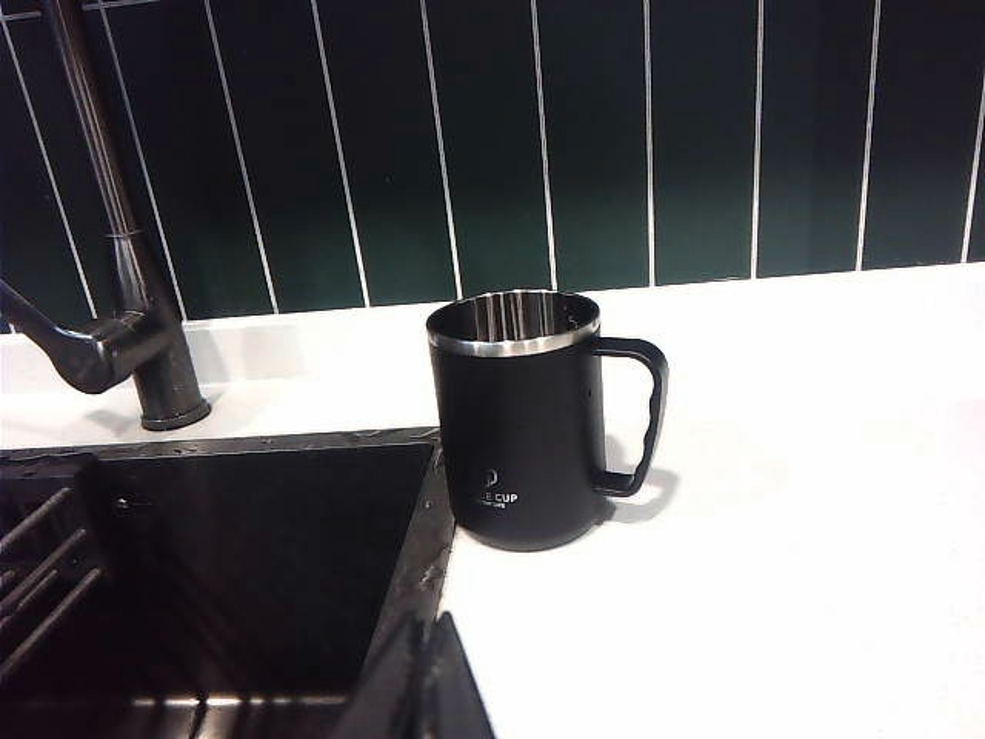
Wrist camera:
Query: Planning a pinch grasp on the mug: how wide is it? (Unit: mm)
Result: Approximately 107 millimetres.
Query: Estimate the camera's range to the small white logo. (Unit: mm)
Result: Approximately 330 millimetres.
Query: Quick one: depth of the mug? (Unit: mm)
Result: Approximately 319 millimetres.
